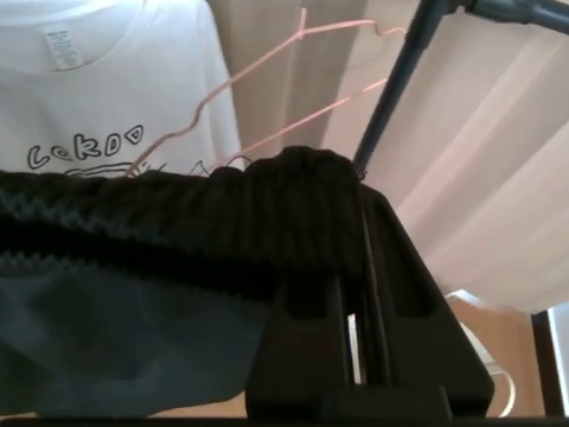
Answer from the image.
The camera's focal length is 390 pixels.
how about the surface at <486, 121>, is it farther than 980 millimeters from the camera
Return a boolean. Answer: False
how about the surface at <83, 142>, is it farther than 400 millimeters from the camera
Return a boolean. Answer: True
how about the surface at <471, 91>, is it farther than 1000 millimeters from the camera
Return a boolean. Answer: False
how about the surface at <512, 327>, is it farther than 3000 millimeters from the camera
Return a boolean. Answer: False
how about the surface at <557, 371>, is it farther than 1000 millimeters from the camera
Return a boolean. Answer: True
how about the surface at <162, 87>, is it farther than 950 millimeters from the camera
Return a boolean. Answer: False
